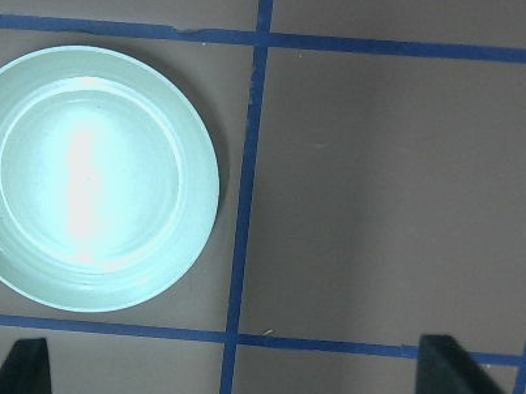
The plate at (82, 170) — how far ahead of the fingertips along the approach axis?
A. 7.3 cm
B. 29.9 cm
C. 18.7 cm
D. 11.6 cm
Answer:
B.
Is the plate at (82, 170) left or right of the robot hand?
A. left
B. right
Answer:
A.
